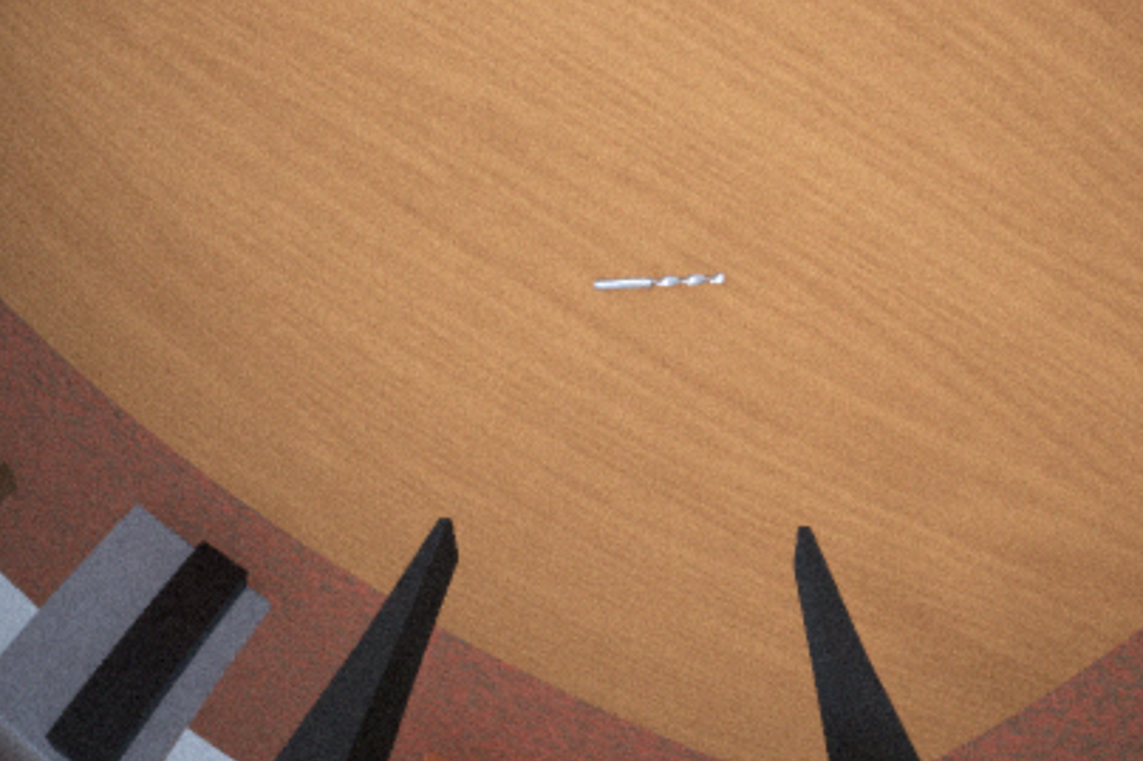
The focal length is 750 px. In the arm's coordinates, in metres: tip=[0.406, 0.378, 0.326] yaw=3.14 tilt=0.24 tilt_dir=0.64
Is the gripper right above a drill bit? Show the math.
Drill bit: at (657, 281)
Going straight down, the gripper lands at: (758, 155)
Offset right in the image ≈ -0.049 m
Offset up in the image ≈ -0.070 m
Image right, in the arm's axes = (cos(yaw), sin(yaw)) = (cos(3.14), sin(3.14)) = (-1.000, 0.002)
Image up, in the arm's axes = (-sin(yaw), cos(yaw)) = (-0.002, -1.000)
Move = offset right * image right + offset up * image up = -0.049 * (-1.000, 0.002) + (-0.070) * (-0.002, -1.000) = (0.049, 0.070) m
Target = tip + move = (0.406, 0.378) + (0.049, 0.070) = (0.455, 0.448) m
Length of the move = sqrt(0.049^2 + 0.070^2) = 0.085 m
Lined up (within 0.02 m)? 0.085 >= 0.02, so no
